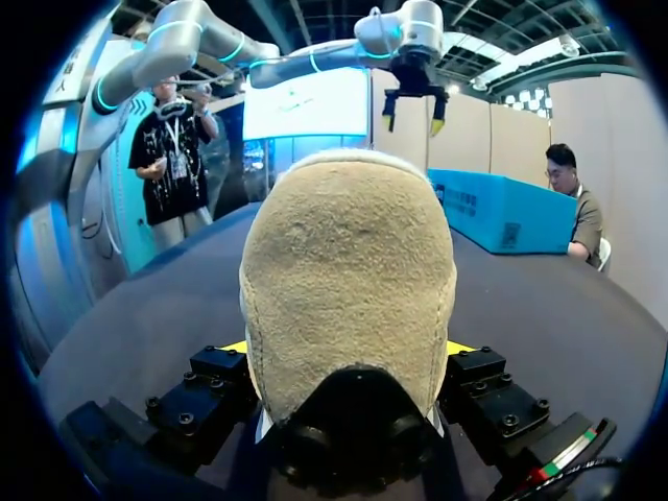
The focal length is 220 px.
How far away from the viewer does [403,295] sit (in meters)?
0.06

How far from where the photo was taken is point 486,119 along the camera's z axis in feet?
5.79

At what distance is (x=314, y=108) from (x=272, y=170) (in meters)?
0.81

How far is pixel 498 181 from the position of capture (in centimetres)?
30.1

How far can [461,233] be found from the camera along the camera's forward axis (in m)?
0.45

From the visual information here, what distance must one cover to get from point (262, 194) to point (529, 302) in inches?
89.23

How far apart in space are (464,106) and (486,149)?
54.4 centimetres

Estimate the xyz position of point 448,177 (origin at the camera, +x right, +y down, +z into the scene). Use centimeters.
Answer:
(25.2, -19.9, 49.1)

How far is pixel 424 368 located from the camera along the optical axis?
5.9 cm

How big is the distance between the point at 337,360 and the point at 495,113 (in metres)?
2.91

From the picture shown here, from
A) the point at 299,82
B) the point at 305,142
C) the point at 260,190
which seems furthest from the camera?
the point at 260,190

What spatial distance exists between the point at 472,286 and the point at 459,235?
0.769 ft

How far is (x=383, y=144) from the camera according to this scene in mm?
1772

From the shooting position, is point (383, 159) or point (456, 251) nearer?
point (383, 159)

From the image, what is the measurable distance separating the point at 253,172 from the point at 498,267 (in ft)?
7.39

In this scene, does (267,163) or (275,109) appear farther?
(267,163)

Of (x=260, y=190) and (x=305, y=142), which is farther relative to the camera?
(x=260, y=190)

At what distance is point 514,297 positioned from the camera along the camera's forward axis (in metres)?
0.21

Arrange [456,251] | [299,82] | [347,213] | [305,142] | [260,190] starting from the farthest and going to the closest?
[260,190] → [305,142] → [299,82] → [456,251] → [347,213]

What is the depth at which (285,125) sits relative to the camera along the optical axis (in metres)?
1.52

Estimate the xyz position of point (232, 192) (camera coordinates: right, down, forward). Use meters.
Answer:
(-1.227, -0.676, 2.015)

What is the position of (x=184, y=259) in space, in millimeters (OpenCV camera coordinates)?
(-288, 5, 306)

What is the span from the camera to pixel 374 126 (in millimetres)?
1684
